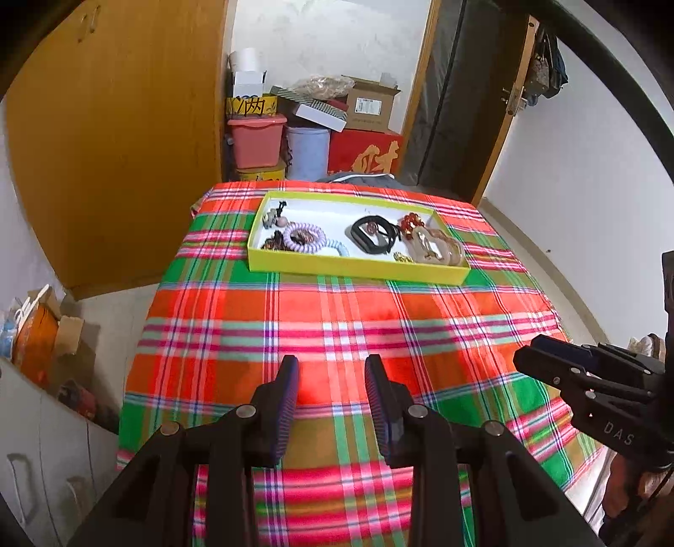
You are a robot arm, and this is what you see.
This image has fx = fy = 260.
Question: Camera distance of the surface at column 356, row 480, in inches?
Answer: approximately 6.3 inches

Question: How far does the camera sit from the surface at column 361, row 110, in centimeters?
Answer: approximately 96.2 centimeters

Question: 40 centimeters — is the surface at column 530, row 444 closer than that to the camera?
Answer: yes

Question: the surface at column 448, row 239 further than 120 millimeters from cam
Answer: yes

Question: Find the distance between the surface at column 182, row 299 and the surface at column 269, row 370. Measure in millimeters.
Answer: approximately 129 millimeters

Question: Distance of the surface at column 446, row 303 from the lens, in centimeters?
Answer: approximately 30.4 centimeters

